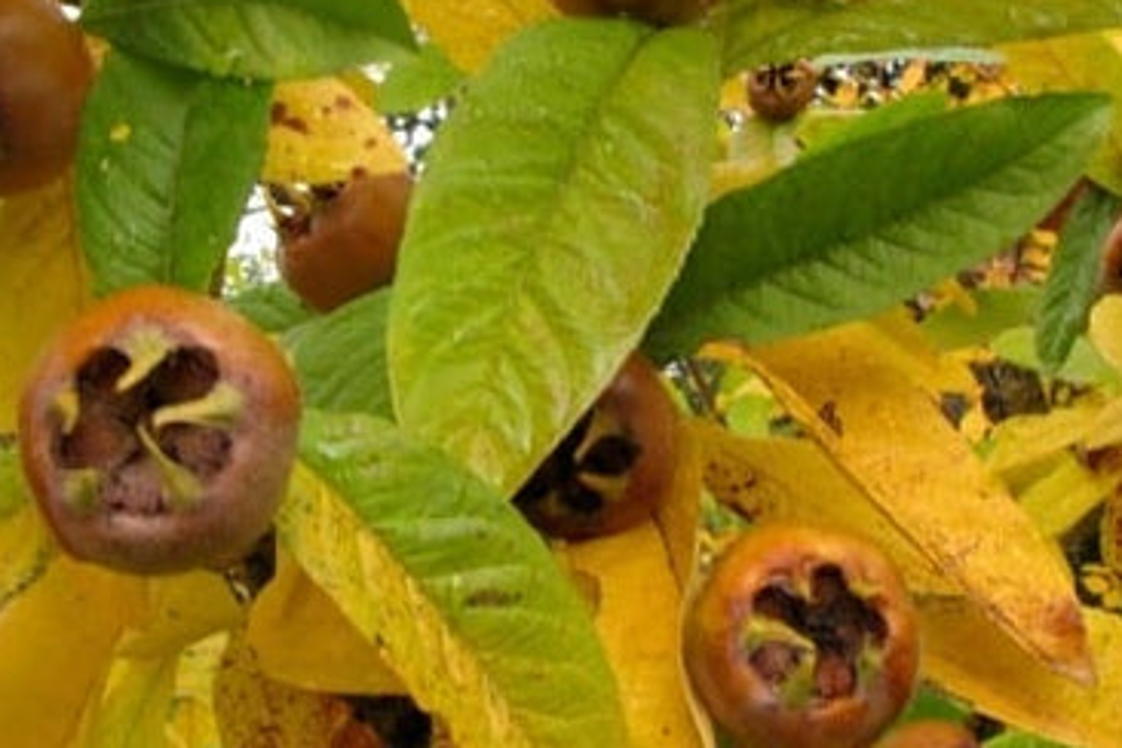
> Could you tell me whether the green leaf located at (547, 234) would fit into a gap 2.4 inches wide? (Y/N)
Y
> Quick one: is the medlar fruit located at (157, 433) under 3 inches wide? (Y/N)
Y
